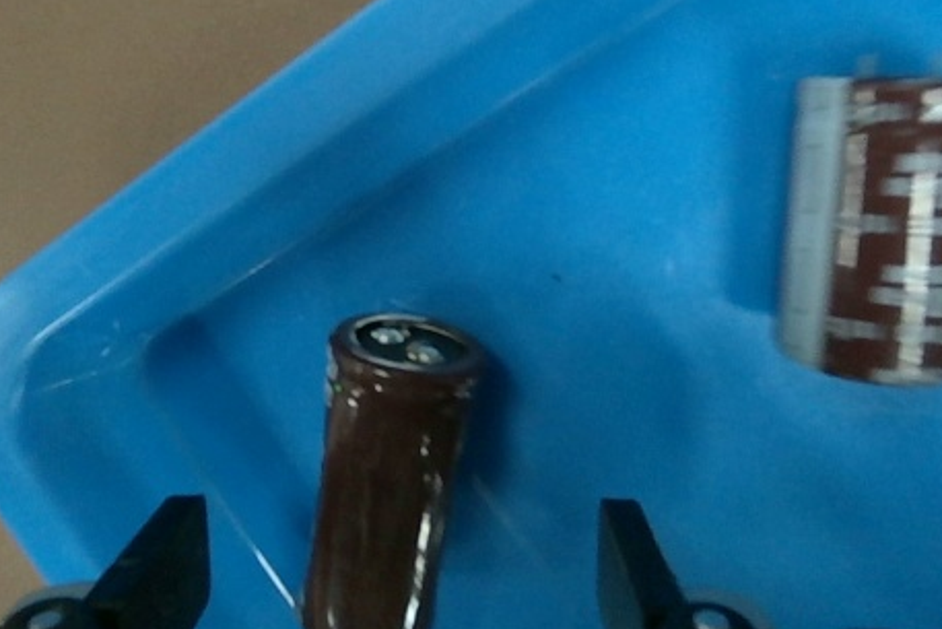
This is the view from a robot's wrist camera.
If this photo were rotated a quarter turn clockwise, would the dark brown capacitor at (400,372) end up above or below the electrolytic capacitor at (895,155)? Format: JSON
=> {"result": "above"}
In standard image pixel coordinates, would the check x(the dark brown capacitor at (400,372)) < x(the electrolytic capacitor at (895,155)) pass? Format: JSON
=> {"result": "yes"}
